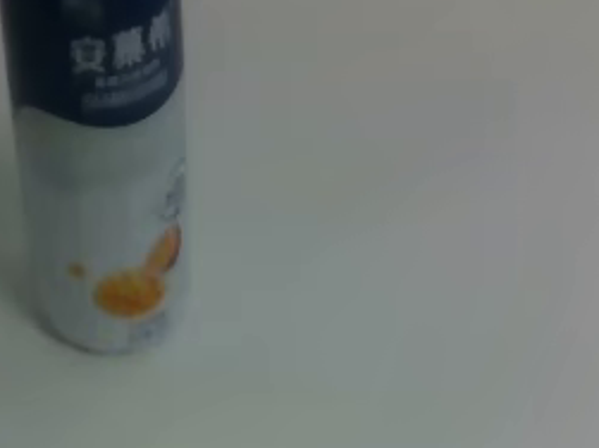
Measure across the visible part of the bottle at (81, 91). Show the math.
Physical size ≈ 4.4 cm
Edge pixels: (9, 93), (176, 90)
Size in the image = √((176 − 9)² + (93 − 90)²) = 167 px
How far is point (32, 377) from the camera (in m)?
0.46
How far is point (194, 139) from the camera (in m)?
0.52
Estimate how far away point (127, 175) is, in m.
0.40
